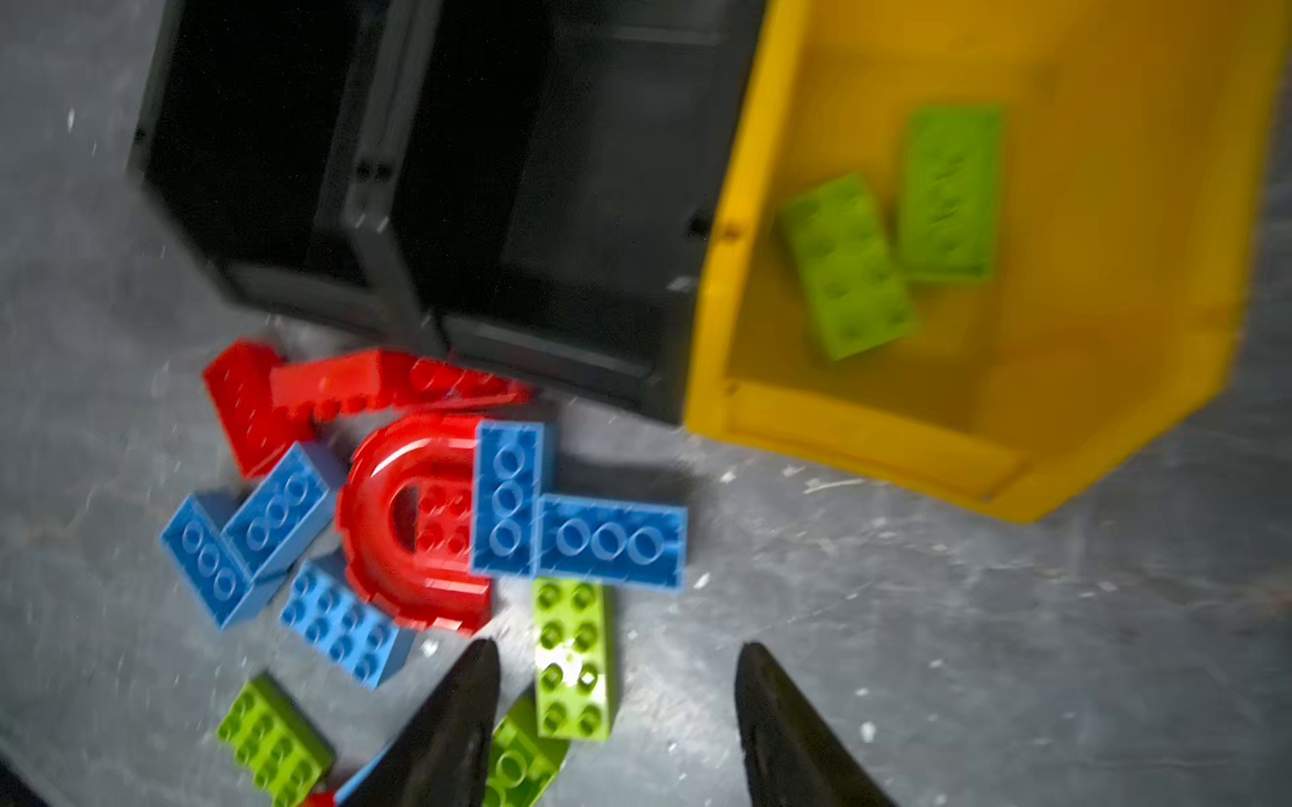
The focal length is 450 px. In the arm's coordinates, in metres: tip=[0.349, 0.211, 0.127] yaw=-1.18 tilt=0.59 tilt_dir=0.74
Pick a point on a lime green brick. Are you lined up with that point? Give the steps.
Lime green brick: pixel (271, 738)
Where the gripper would land: (666, 552)
Offset right in the image ≈ -0.213 m
Offset up in the image ≈ -0.105 m
Image right, in the arm's axes = (cos(yaw), sin(yaw)) = (cos(-1.18), sin(-1.18)) = (0.381, -0.925)
Image up, in the arm's axes = (-sin(yaw), cos(yaw)) = (0.925, 0.381)
Move = offset right × image right + offset up × image up = -0.213 × (0.381, -0.925) + (-0.105) × (0.925, 0.381) = (-0.178, 0.157) m
Target = tip + move = (0.349, 0.211) + (-0.178, 0.157) = (0.171, 0.368) m
Distance to move = √((-0.178)² + 0.157²) = 0.237 m
Lined up (within 0.02 m)? 0.237 ≥ 0.02, so no
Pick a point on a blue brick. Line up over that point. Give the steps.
Blue brick: pixel (607, 542)
Where the gripper would land: (666, 552)
Offset right in the image ≈ -0.026 m
Offset up in the image ≈ 0.003 m
Image right, in the arm's axes = (cos(yaw), sin(yaw)) = (cos(-1.18), sin(-1.18)) = (0.381, -0.925)
Image up, in the arm's axes = (-sin(yaw), cos(yaw)) = (0.925, 0.381)
Move = offset right × image right + offset up × image up = -0.026 × (0.381, -0.925) + 0.003 × (0.925, 0.381) = (-0.007, 0.025) m
Target = tip + move = (0.349, 0.211) + (-0.007, 0.025) = (0.342, 0.236) m
Distance to move = √((-0.007)² + 0.025²) = 0.026 m
Lined up already (within 0.02 m)? 0.026 ≥ 0.02, so no
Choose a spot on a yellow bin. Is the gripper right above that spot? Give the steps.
Yellow bin: pixel (1052, 365)
Where the gripper would land: (666, 552)
Offset right in the image ≈ 0.127 m
Offset up in the image ≈ 0.066 m
Image right, in the arm's axes = (cos(yaw), sin(yaw)) = (cos(-1.18), sin(-1.18)) = (0.381, -0.925)
Image up, in the arm's axes = (-sin(yaw), cos(yaw)) = (0.925, 0.381)
Move = offset right × image right + offset up × image up = 0.127 × (0.381, -0.925) + 0.066 × (0.925, 0.381) = (0.109, -0.092) m
Target = tip + move = (0.349, 0.211) + (0.109, -0.092) = (0.458, 0.119) m
Distance to move = √(0.109² + (-0.092)²) = 0.143 m
Lined up (within 0.02 m)? 0.143 ≥ 0.02, so no
